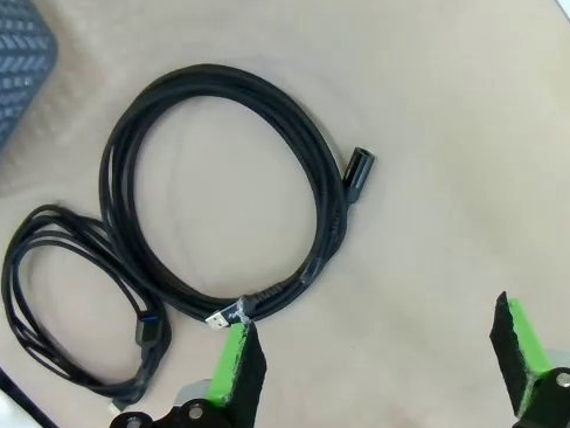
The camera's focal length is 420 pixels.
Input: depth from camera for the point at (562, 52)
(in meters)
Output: Maybe 0.213 m.
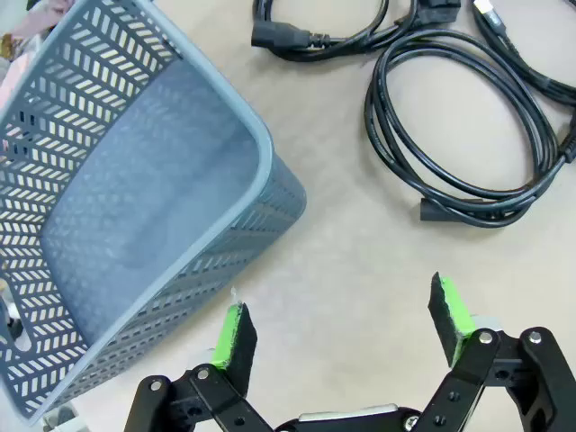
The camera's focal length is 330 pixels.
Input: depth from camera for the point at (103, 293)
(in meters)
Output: Maybe 0.290 m.
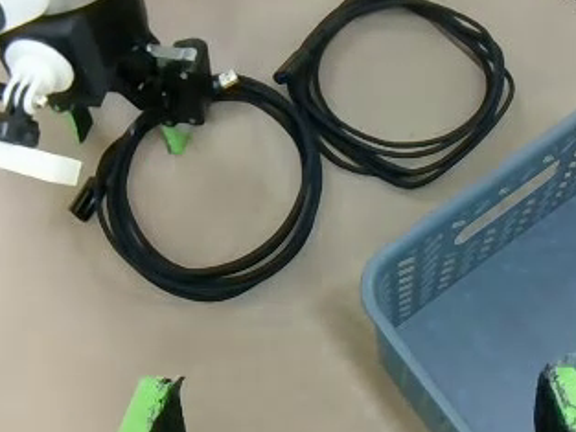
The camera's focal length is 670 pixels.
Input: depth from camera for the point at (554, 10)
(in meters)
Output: Maybe 0.520 m.
